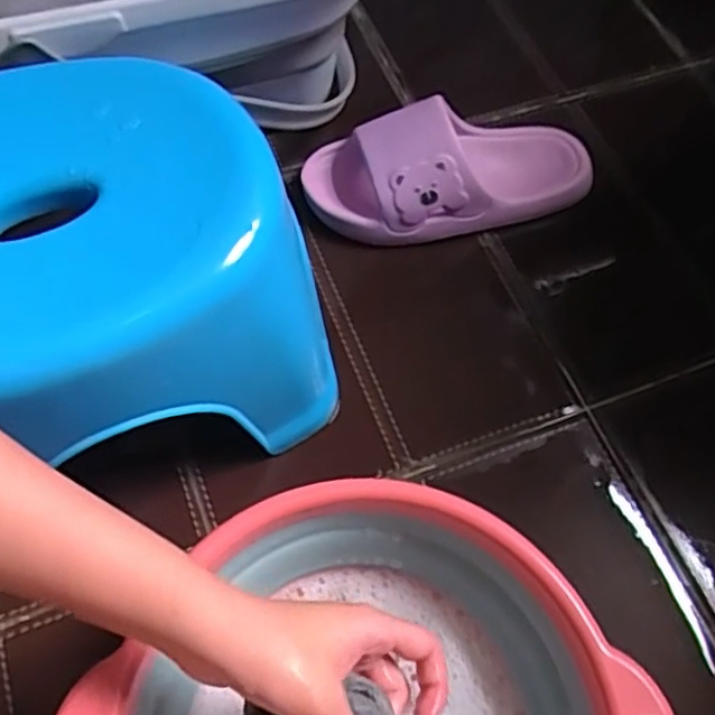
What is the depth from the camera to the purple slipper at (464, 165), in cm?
63.1
